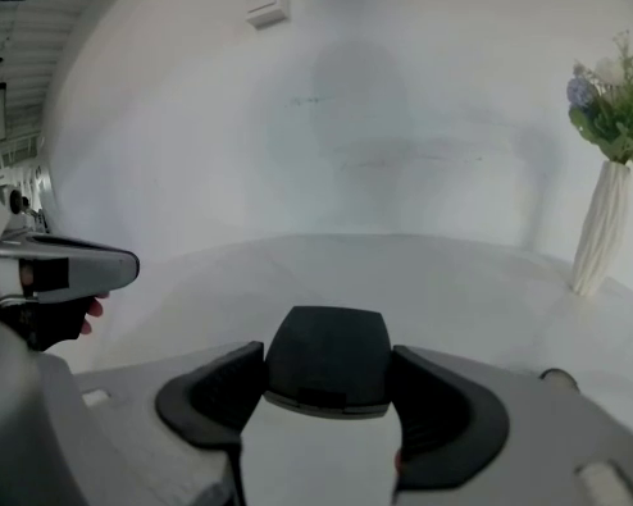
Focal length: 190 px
Input: From where the camera is, is the spot at <313, 358> the more distant one compared to the spot at <485, 229>? (yes/no)
Output: No.
Input: What depth would a depth sensor at the camera report for the spot at <310, 369>? Report lengths in millimeters. No need to be exact.
Output: 96 mm.
Input: Is the spot at <368, 179> at a shallower depth than the spot at <463, 315>? (yes/no)
Output: No.
Input: Give me the direct distance from the spot at <324, 355> to the spot at <463, 315>. Report lengths in millimeters. No need to be exact.
Output: 195 mm.
Input: how far apart the spot at <368, 179> and the spot at <485, 229>
Report lengths in millimeters. No need to be exact.
Output: 302 mm.
Input: The spot at <467, 185>: how much farther than the spot at <324, 355>? Report lengths in millimeters. No need to be exact.
Output: 234 mm.
Input: What's the 3D distance the spot at <313, 358> to the spot at <467, 185>? Report lengths in millimeters. No need to be exact.
Output: 450 mm.
